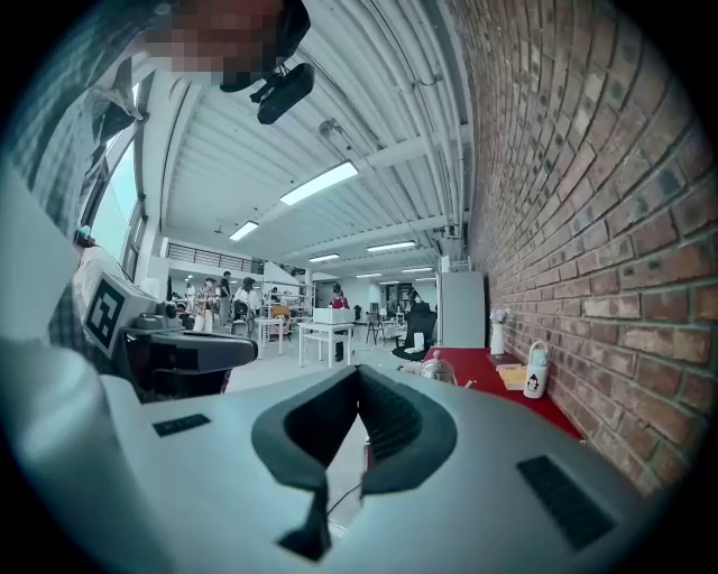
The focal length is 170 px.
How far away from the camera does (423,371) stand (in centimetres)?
45.0

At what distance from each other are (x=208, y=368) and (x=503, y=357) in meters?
1.28

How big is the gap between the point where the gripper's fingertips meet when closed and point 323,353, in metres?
3.49

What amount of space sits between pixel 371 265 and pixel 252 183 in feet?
10.92

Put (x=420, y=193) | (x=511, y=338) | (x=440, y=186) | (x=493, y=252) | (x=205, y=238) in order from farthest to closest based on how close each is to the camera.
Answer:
(x=205, y=238)
(x=420, y=193)
(x=440, y=186)
(x=493, y=252)
(x=511, y=338)

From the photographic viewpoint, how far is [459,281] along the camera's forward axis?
5.882 ft

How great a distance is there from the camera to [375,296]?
4446 millimetres

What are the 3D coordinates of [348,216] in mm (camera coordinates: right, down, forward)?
(-189, -1330, 3258)

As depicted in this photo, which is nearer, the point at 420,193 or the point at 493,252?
the point at 493,252

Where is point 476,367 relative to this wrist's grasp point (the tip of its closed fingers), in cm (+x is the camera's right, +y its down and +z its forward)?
(69.5, 43.4, 70.5)

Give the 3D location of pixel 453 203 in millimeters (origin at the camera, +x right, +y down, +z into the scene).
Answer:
(1336, -1115, 2056)

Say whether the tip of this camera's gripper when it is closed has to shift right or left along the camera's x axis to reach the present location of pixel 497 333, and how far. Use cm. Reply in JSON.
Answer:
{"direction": "right", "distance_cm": 91.0}

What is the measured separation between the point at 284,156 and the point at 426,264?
396.8 centimetres

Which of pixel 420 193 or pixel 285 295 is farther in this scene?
pixel 285 295

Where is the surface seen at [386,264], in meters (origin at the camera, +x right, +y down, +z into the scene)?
(0.776, -0.527, 4.540)

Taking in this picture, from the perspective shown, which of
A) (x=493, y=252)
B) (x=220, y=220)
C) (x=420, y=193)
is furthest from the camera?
(x=220, y=220)

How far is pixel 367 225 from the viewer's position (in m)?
3.60

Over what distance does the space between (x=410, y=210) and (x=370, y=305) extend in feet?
8.12

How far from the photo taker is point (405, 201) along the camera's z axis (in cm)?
269.5

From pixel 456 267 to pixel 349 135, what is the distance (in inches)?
112.19

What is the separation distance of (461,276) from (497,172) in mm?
1208

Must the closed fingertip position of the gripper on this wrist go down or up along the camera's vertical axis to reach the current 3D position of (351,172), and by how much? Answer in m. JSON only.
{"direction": "up", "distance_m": 1.252}

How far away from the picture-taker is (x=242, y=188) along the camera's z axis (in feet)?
7.23

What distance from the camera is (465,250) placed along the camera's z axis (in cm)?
372.3

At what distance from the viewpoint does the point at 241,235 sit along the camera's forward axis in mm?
3150

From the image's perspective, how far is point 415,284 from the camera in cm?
439.5

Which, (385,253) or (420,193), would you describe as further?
(385,253)
